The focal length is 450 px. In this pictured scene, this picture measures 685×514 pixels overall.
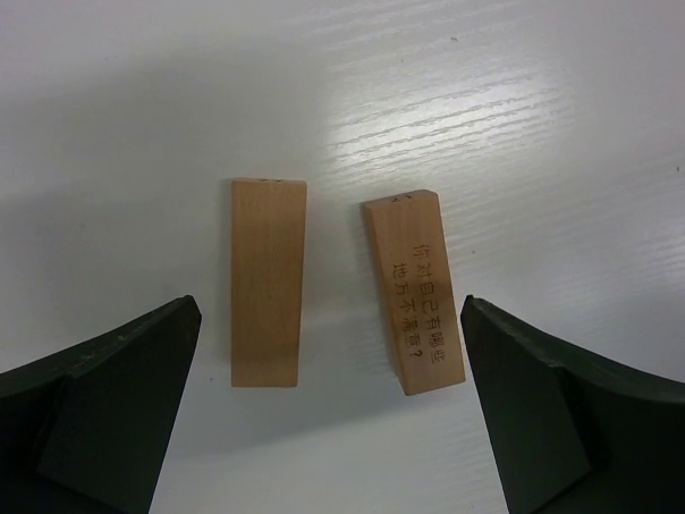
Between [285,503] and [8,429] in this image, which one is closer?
[8,429]

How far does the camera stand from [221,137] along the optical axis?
6.04 inches

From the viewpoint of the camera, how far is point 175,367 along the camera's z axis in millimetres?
129

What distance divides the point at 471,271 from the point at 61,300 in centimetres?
15.4

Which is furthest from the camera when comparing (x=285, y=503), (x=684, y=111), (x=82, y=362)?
(x=285, y=503)

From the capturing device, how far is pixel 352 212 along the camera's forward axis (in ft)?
0.540

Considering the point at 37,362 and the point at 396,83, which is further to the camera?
the point at 396,83

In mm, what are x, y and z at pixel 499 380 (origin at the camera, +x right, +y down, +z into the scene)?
(40, 31, 112)

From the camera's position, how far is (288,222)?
155mm

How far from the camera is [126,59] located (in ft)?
0.474

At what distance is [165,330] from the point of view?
12.3 cm

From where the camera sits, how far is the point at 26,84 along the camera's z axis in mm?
143

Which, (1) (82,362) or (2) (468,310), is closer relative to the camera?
(1) (82,362)

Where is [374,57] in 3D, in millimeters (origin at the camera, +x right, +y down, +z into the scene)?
(11, -69, 152)

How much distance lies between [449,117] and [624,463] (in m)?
0.126

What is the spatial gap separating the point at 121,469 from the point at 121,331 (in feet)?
0.102

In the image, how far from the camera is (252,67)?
0.149 meters

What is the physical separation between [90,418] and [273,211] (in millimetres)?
85

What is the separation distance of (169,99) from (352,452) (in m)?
0.156

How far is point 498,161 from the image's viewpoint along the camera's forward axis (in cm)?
16.6

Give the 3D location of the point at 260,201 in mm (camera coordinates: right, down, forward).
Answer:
(-28, -19, 151)

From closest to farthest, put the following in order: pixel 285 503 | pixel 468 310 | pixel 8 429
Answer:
pixel 8 429
pixel 468 310
pixel 285 503
